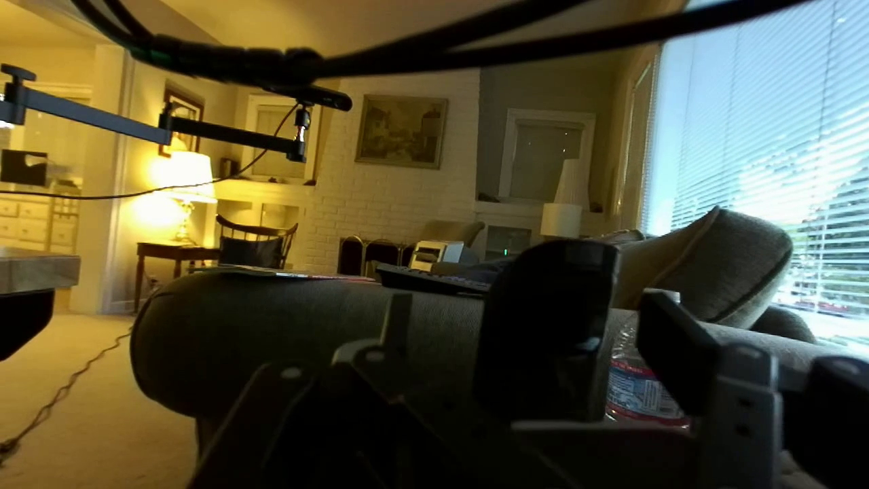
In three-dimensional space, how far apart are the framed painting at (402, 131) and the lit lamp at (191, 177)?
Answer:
That's roughly 6.2 ft.
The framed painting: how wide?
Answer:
Approximately 2.3 ft.
